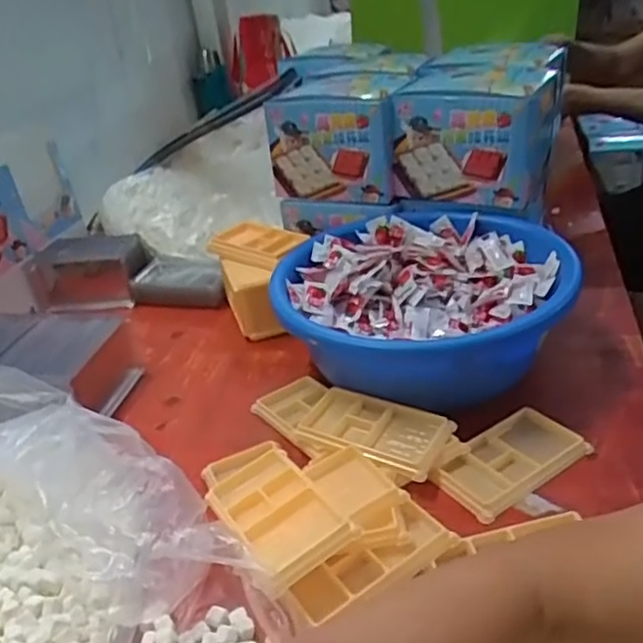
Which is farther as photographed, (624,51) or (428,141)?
(624,51)

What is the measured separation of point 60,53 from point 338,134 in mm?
644

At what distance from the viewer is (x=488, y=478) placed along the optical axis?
58.6 centimetres

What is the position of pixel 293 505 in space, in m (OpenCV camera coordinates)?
(-0.023, 0.149, 0.531)

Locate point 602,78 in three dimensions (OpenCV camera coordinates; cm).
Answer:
(50.2, -43.5, 117.5)

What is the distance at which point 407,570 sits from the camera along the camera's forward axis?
50.1 centimetres

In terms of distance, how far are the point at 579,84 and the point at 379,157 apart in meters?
0.494

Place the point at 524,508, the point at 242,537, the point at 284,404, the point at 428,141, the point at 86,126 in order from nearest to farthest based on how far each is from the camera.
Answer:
1. the point at 242,537
2. the point at 524,508
3. the point at 284,404
4. the point at 428,141
5. the point at 86,126

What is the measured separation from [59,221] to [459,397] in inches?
27.07

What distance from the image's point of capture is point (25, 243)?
0.967 metres

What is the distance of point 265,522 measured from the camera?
1.728 feet

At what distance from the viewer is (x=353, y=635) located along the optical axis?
32.5 centimetres

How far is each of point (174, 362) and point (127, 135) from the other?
696 millimetres

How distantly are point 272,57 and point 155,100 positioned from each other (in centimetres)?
30.9

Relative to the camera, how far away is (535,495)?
0.564 metres

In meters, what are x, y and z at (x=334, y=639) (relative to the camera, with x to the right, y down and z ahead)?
(0.006, 0.158, 0.327)

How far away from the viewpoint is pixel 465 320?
0.715m

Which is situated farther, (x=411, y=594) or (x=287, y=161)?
(x=287, y=161)

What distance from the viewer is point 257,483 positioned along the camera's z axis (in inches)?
22.02

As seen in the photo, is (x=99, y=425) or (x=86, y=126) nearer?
(x=99, y=425)

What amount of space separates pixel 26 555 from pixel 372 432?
0.310 metres

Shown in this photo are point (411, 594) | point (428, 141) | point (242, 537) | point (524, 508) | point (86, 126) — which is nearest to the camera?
point (411, 594)

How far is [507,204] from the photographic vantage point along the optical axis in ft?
2.602
